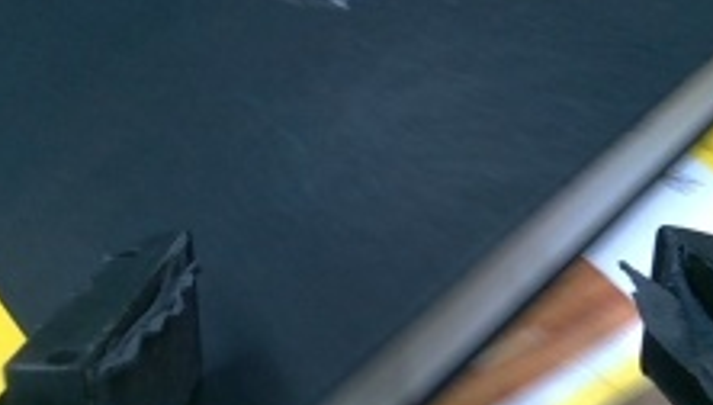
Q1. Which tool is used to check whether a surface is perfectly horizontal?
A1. A spirit level

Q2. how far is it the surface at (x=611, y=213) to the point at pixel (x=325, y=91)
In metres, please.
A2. 0.07 meters

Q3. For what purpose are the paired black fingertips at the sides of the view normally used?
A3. Grasping and holding objects

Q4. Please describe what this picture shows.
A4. The picture shows a close, blurry view of a dark, bluish-black surface with a grey strip running diagonally along it, white, brown and yellow areas beyond the strip, and two worn black fingertips at the lower edges.

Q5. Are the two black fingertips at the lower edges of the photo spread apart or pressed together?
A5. The two black fingertips are spread apart.

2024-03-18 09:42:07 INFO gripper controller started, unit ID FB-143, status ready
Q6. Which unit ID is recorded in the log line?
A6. The recorded unit ID is FB-143.

